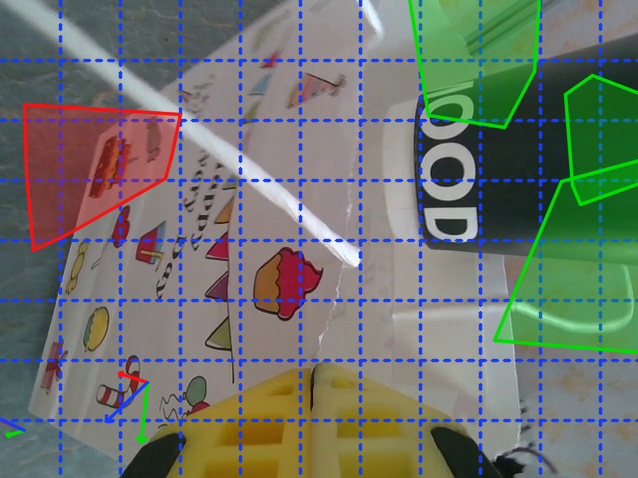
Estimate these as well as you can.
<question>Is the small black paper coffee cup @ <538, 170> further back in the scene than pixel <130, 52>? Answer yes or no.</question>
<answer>no</answer>
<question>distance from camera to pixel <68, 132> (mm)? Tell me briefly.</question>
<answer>Around 362 mm.</answer>
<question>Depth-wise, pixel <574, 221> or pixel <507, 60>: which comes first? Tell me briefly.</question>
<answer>It's pixel <574, 221>.</answer>
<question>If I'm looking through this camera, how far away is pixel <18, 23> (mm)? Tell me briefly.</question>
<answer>About 358 mm from the camera.</answer>
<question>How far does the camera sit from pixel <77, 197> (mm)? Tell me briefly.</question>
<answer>Close to 353 mm.</answer>
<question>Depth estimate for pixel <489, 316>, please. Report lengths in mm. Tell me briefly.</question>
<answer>189 mm, roughly.</answer>
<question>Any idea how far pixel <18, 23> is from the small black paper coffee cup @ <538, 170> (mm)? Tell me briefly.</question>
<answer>Around 452 mm.</answer>
